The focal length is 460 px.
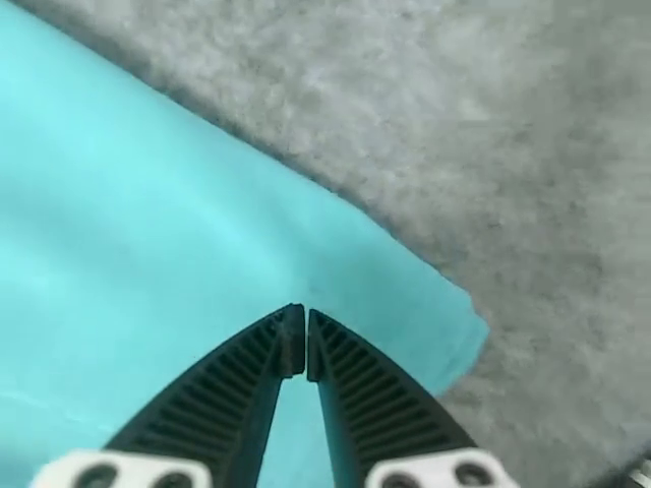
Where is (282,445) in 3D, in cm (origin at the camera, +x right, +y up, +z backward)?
(-1.7, -6.3, -14.5)

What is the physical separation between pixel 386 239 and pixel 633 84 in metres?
0.093

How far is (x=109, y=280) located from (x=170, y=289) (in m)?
0.016

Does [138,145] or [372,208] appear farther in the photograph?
[372,208]

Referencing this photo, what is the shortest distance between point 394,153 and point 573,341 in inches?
3.63

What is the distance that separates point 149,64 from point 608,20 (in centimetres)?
13.5

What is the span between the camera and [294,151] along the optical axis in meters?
0.134

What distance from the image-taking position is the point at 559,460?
0.563 feet

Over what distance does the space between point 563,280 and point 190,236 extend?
0.120m

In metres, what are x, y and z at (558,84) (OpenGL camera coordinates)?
(0.068, 0.049, -0.140)

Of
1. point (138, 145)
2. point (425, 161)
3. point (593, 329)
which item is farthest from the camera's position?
point (593, 329)

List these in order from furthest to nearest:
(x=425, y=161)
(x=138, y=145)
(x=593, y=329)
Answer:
(x=593, y=329), (x=425, y=161), (x=138, y=145)

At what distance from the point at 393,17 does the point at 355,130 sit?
33 mm

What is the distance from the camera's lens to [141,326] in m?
0.131

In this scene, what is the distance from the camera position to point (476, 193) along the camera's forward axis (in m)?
0.144

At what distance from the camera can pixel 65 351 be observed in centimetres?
13.0

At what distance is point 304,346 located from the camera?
0.403 ft

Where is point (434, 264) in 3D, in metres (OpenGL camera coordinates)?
(0.032, -0.006, -0.147)

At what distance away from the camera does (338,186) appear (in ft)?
0.453

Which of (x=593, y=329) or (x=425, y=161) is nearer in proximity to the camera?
(x=425, y=161)

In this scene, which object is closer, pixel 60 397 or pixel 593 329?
pixel 60 397

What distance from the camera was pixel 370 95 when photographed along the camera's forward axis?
0.134 meters

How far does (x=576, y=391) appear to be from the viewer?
0.165 metres
